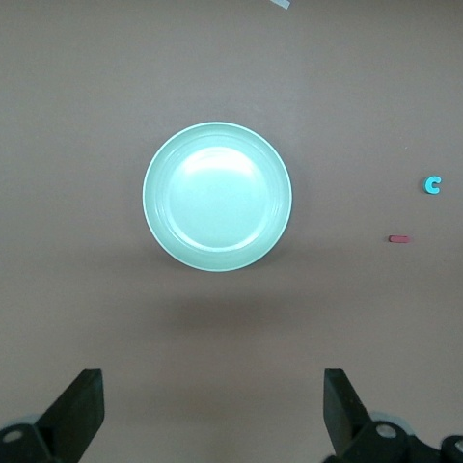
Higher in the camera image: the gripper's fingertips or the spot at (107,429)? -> The gripper's fingertips
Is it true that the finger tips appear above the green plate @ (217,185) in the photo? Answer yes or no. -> No
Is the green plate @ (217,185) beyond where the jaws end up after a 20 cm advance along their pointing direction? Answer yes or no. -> Yes
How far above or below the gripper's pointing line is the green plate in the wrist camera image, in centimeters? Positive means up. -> +10.0
